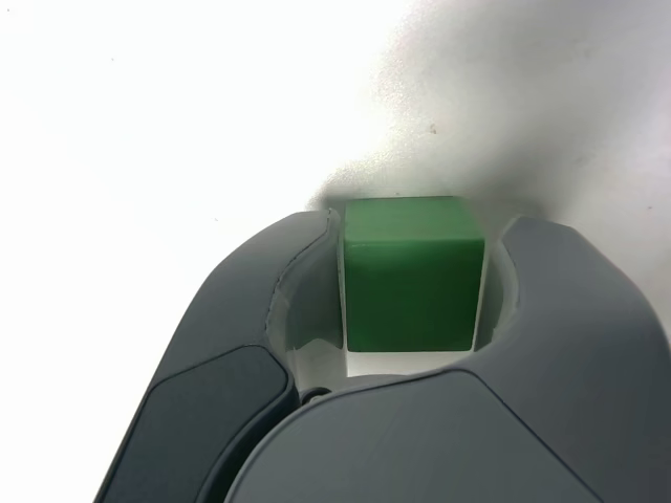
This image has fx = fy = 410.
Prompt: Tell me which of the spot at pixel (104, 191) and the spot at pixel (668, 146) is more distant from the lens.
Response: the spot at pixel (104, 191)

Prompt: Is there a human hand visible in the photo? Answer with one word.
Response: No

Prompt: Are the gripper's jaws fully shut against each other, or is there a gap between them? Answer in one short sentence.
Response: The jaws are partly open, with a gap between them.

Prompt: which one is more distant the spot at pixel (580, 189) or the spot at pixel (132, 253)
Response: the spot at pixel (132, 253)

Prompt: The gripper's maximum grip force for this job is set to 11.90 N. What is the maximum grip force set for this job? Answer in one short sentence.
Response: The maximum grip force is set to 11.90 N.

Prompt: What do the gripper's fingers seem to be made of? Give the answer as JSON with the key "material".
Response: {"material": "plastic"}

Prompt: Please estimate how far the green cube at pixel (412, 292) lies from the spot at pixel (224, 65). Answer in cm.
Response: 9.3 cm

Prompt: How far away does the green cube at pixel (412, 292) sit from the point where this was shot? Answer in cm.
Response: 11.5 cm

